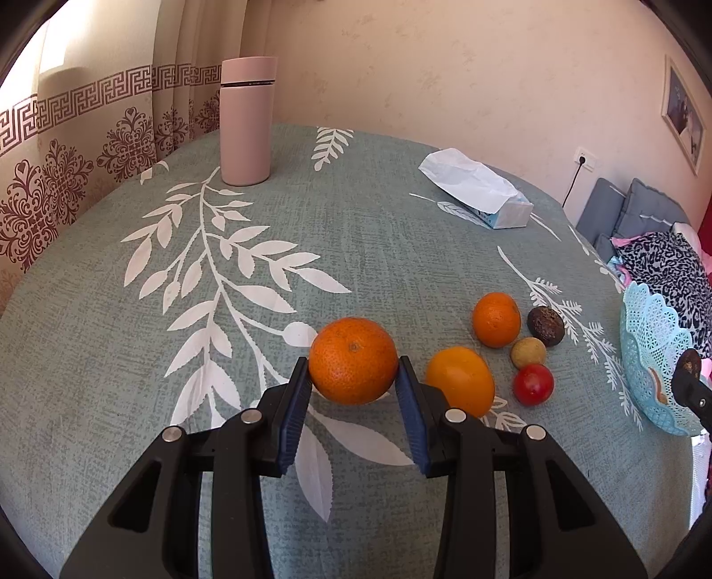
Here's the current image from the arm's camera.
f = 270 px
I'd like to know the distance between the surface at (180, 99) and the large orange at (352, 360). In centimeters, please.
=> Close to 57.5cm.
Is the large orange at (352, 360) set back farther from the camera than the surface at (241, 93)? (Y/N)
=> N
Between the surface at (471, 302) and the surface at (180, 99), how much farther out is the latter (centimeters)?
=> 13.7cm, approximately.
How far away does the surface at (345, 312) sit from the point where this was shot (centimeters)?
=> About 18.2cm from the camera.
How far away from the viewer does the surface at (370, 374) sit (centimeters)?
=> Roughly 10.2cm from the viewpoint.
